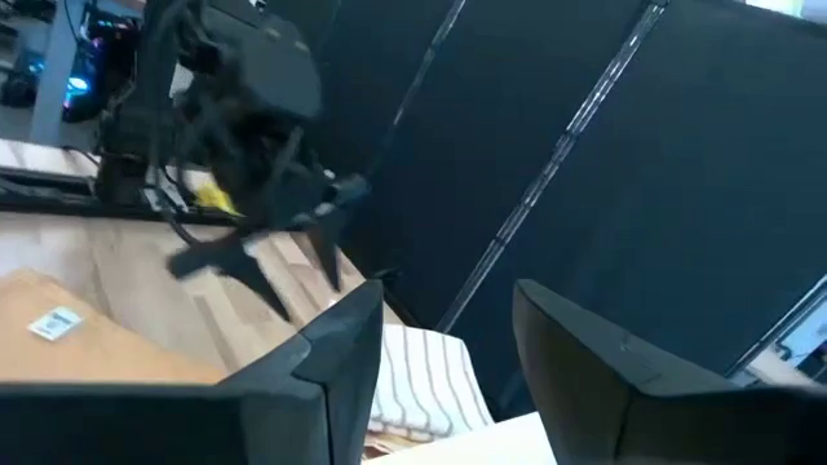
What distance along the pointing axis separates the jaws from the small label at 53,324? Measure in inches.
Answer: Roughly 9.0 in ahead of the tips.
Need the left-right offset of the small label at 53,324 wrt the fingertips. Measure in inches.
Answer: Estimate: 13.3 in left.
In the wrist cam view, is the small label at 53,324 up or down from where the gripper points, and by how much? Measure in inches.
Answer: Target offset 6.1 in down.
